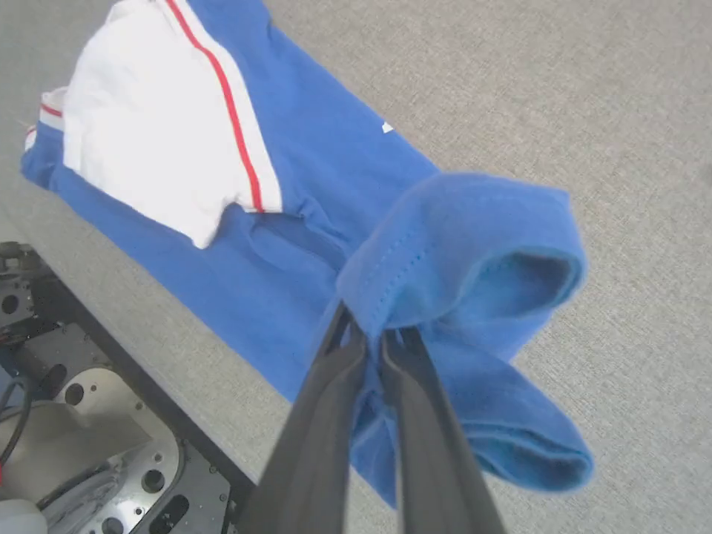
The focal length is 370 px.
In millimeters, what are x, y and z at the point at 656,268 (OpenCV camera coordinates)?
(169, 1, 202)

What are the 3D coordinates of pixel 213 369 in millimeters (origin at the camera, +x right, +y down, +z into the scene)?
(-88, 64, 226)

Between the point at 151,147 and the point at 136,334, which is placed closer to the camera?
the point at 151,147

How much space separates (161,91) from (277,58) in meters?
0.072

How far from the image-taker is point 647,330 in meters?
0.198

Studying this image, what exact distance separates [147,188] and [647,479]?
0.319m

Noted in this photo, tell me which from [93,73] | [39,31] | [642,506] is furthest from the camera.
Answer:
[39,31]

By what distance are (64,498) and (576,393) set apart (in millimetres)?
416

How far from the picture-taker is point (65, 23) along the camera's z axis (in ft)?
0.849

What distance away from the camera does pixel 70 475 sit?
1.054 ft

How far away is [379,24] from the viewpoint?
234 millimetres

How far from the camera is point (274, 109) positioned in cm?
21.9

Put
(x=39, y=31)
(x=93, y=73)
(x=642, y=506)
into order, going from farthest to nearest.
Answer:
1. (x=39, y=31)
2. (x=93, y=73)
3. (x=642, y=506)

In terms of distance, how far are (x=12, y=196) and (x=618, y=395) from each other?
1.353 feet

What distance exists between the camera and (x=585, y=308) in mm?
201

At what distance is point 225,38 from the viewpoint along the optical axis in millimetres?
222

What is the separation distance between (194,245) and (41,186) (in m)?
0.130

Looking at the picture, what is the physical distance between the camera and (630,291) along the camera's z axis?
0.201m

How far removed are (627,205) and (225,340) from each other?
0.814ft

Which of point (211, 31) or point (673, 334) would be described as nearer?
point (673, 334)

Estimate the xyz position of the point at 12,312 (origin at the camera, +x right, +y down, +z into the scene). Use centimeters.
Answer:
(-42.7, 5.7, 44.4)

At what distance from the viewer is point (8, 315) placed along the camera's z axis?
438mm
